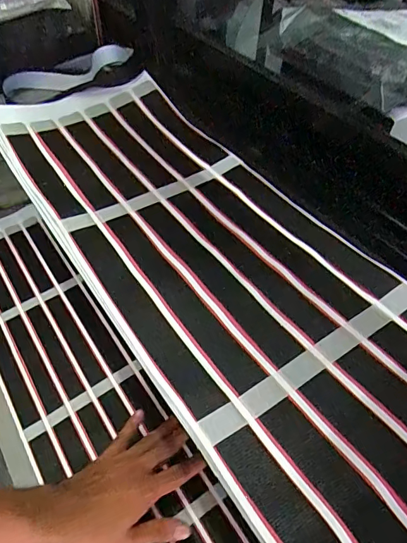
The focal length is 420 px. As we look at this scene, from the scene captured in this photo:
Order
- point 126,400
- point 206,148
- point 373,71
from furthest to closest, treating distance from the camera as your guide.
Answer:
point 126,400 → point 206,148 → point 373,71

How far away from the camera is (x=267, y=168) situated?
0.461 metres

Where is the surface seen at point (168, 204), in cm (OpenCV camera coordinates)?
(-3.5, -6.8, 42.8)

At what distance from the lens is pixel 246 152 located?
472 millimetres

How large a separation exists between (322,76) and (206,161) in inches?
5.75

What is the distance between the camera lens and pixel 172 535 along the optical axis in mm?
467

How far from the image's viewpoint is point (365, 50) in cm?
40.2

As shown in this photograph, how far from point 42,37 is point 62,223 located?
38.4 centimetres

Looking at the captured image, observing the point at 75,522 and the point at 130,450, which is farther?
the point at 130,450

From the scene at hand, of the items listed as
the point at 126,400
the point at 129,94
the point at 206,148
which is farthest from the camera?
the point at 126,400

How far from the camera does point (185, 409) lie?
28.6 centimetres

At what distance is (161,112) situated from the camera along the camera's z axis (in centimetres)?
55.2

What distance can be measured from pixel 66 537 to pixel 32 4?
2.139ft

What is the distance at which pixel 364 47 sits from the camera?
404 millimetres

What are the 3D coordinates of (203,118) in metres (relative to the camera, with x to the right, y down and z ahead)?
(0.000, -0.187, 0.517)

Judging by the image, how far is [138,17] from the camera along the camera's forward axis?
0.632 m

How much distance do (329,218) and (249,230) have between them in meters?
0.080

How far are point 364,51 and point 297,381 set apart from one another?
31.7cm

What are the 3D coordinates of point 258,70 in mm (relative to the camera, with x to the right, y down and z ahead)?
(63, -228, 479)

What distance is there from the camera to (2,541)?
379mm

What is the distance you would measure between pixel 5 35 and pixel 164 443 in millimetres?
589

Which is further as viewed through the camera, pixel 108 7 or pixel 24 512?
pixel 108 7

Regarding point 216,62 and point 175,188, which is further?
point 216,62
